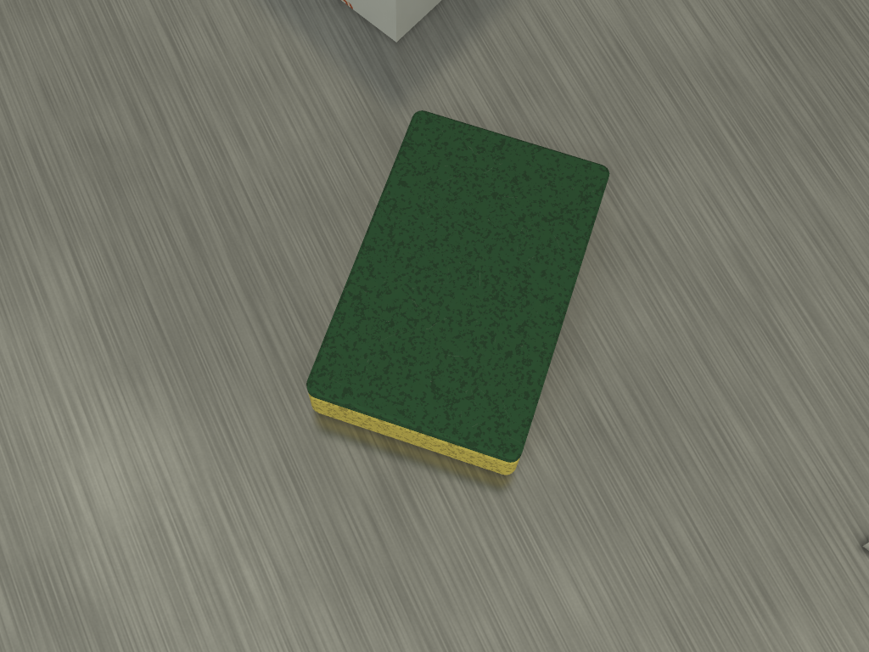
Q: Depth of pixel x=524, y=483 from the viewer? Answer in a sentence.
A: Its depth is about 375 mm.
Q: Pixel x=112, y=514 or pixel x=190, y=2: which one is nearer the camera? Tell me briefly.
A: Pixel x=112, y=514.
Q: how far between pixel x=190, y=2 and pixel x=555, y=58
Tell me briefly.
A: Looks like 149 mm.
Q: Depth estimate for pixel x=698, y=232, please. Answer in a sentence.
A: The depth is 412 mm.
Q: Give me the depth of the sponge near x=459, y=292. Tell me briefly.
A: Estimated at 373 mm.
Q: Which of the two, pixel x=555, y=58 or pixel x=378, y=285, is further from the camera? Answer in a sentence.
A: I'd go with pixel x=555, y=58.
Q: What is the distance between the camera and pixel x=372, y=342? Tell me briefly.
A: Roughly 366 mm.
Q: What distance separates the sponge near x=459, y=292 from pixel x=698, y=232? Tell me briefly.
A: 102 mm or so.
